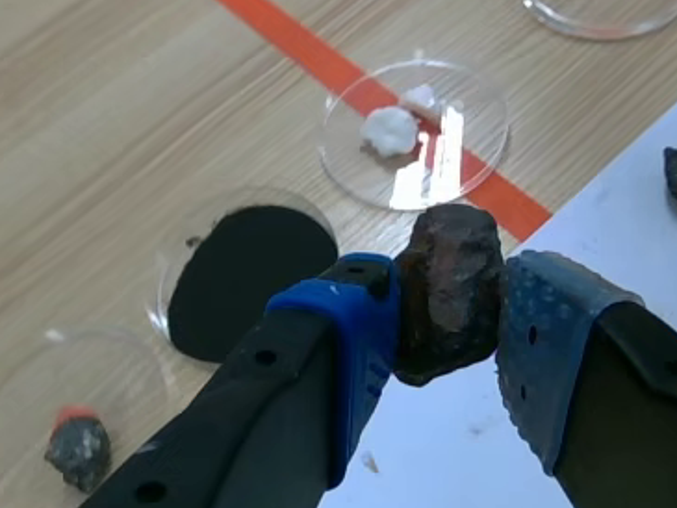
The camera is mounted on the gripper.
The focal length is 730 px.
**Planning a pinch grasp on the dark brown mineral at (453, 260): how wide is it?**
1.8 cm

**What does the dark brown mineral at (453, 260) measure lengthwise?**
3.2 cm

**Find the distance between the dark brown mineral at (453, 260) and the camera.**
13.1 cm

